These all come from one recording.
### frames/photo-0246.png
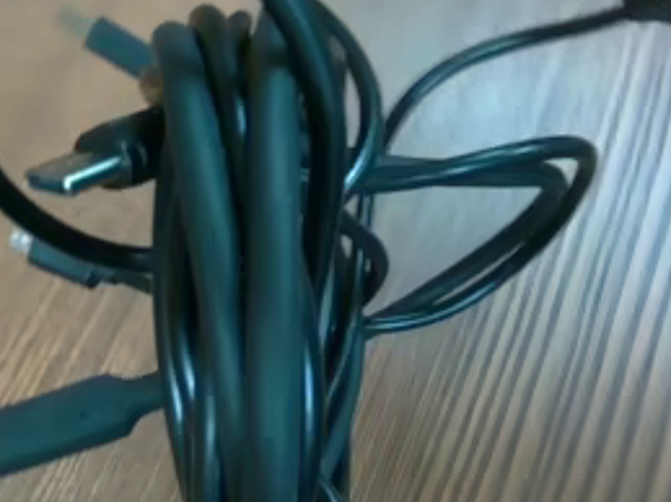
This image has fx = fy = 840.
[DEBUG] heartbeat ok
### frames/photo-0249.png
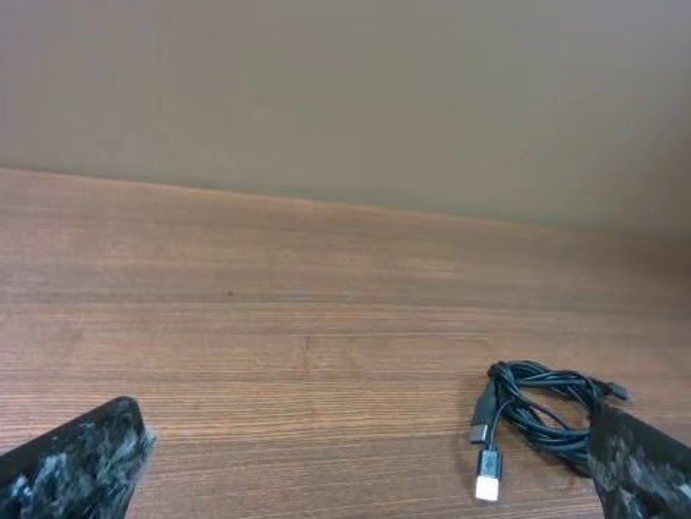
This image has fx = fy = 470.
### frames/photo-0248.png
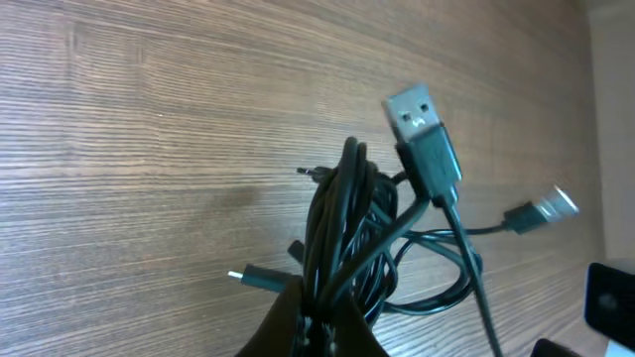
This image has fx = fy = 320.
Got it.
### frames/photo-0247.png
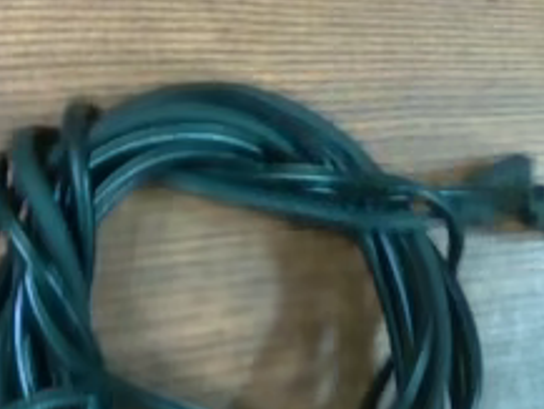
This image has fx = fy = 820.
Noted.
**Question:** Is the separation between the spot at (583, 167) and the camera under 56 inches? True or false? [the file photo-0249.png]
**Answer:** True

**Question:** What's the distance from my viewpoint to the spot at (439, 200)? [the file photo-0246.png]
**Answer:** Roughly 12.2 inches.

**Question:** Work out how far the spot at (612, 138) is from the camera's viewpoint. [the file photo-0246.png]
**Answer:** Looks like 12.9 inches.

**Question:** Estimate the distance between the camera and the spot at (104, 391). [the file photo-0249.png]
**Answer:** 12.0 inches or so.

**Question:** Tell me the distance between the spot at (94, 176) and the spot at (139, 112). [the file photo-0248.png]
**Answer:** Straight line: 1.9 inches.

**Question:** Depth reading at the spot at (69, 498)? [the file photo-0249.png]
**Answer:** Approximately 3.0 inches.

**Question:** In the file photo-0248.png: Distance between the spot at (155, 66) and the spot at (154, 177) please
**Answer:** It comes to 2.9 inches.

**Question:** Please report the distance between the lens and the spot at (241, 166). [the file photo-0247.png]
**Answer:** Maybe 6.2 inches.

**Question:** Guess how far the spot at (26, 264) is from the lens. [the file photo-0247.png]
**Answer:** The spot at (26, 264) sits about 5.2 inches away.

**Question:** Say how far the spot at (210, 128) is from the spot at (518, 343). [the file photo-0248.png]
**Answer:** Around 20.7 inches, point to point.

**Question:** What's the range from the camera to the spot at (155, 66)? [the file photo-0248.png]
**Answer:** It's 8.4 inches away.

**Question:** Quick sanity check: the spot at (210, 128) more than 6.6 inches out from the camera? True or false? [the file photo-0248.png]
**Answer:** True

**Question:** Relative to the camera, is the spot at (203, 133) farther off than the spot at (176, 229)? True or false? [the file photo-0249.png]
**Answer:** True

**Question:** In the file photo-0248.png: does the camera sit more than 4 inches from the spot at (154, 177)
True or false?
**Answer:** True

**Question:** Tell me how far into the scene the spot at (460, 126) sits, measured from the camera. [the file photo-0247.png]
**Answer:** 7.5 inches from the camera.

